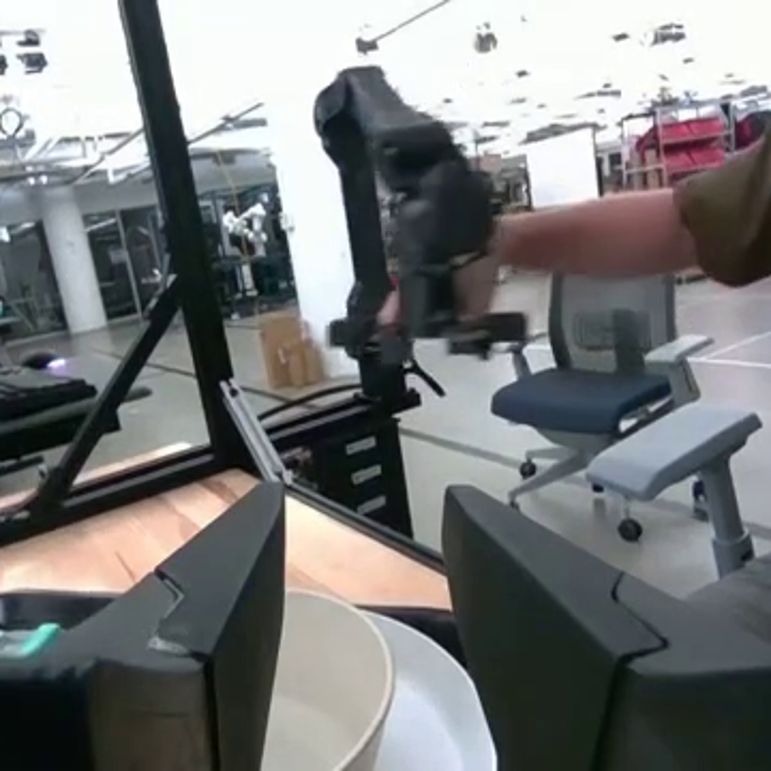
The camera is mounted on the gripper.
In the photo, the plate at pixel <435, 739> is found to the right of the gripper.
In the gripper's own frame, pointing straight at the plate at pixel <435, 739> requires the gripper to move down.
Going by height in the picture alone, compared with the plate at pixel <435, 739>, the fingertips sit higher.
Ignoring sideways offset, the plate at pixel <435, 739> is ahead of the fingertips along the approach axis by 16.9 centimeters.
